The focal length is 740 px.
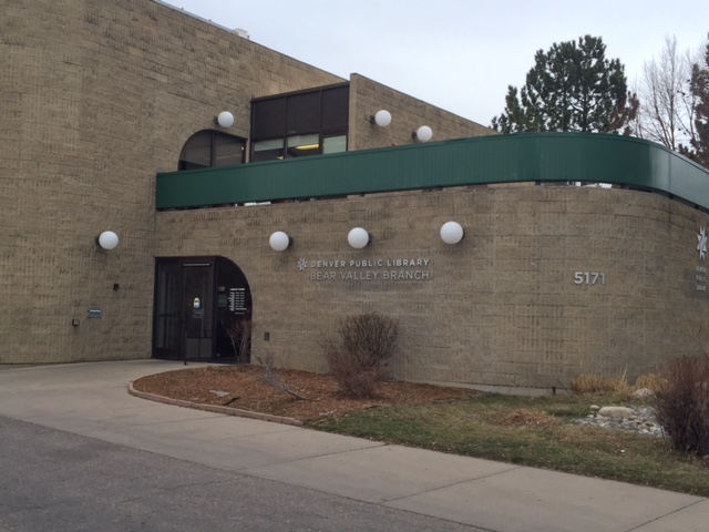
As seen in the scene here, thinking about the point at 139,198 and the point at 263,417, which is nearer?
the point at 263,417

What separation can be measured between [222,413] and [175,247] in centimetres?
918

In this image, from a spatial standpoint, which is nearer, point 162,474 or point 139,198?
point 162,474

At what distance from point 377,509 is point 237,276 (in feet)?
42.9

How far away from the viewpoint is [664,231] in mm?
15375

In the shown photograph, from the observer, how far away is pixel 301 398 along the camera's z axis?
12.6 metres

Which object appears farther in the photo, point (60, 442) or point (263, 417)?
point (263, 417)

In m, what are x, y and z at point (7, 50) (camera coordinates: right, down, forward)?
(-8.51, -5.28, 18.22)

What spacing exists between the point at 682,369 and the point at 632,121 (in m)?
30.4

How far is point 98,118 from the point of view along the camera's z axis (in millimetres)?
19375

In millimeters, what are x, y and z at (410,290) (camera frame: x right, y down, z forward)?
(1185, 528, 15750)

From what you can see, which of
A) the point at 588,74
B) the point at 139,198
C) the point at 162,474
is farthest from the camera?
the point at 588,74

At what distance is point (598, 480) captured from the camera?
316 inches

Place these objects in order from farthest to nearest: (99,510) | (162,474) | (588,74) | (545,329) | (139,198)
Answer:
(588,74) > (139,198) > (545,329) > (162,474) > (99,510)

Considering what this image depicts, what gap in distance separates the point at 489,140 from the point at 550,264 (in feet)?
9.29

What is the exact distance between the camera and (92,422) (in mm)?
10867

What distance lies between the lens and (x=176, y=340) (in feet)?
66.6

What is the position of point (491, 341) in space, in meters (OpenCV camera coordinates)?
(2.72, 1.51, 14.76)

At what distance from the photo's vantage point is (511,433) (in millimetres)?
10258

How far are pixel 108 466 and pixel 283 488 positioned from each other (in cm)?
215

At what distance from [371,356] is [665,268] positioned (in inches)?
250

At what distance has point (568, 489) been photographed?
7.64m

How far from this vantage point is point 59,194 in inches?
732
